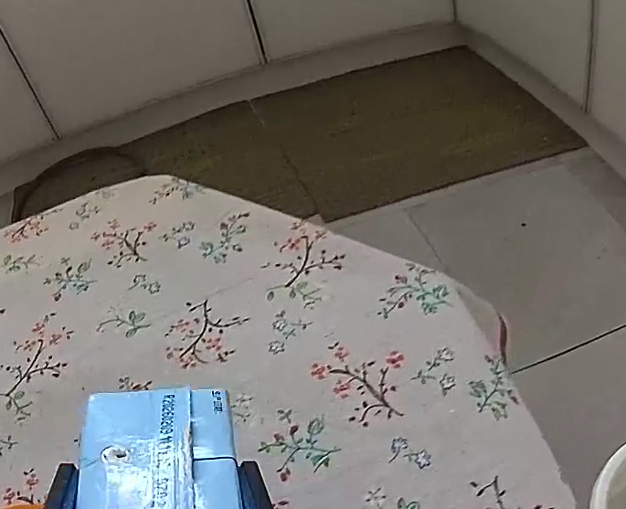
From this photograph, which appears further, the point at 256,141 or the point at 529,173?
the point at 256,141

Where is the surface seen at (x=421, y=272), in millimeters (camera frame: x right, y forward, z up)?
(73, 373, -10)

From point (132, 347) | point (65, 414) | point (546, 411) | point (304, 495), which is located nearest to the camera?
point (304, 495)

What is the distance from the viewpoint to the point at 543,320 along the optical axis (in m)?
0.649

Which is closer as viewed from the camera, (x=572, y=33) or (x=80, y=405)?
(x=80, y=405)

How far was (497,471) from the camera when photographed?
0.870 ft

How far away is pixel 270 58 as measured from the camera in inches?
39.28

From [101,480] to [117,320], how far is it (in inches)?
11.17

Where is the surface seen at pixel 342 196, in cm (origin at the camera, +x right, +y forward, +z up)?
(4.5, 84.1, 8.6)

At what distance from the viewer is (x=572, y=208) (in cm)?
77.4

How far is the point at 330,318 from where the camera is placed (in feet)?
1.154

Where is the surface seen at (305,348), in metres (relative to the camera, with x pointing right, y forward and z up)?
(-0.004, 0.336, -0.056)

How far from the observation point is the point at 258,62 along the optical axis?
993 mm

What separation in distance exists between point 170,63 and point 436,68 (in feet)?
1.685

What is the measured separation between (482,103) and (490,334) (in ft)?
2.274

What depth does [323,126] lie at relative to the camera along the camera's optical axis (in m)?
0.973

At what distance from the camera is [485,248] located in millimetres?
739

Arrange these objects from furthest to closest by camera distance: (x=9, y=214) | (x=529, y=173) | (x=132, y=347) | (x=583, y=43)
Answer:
(x=9, y=214), (x=529, y=173), (x=583, y=43), (x=132, y=347)

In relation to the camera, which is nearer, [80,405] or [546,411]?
[80,405]

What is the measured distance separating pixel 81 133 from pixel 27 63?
0.183 meters

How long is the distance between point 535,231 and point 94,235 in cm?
58.6

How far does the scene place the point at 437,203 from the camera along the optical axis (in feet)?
2.649

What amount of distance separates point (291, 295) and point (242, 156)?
2.018ft
